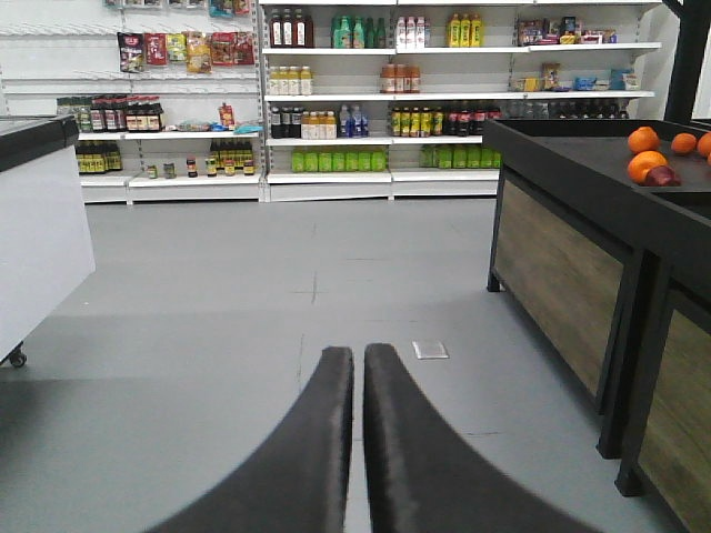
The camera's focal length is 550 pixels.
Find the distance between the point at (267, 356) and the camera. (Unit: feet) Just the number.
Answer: 6.4
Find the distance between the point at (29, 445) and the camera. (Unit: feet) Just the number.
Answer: 5.0
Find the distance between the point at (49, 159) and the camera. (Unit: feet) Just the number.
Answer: 5.2
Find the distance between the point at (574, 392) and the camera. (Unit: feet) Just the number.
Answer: 5.7
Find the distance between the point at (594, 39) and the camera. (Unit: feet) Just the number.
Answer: 12.2
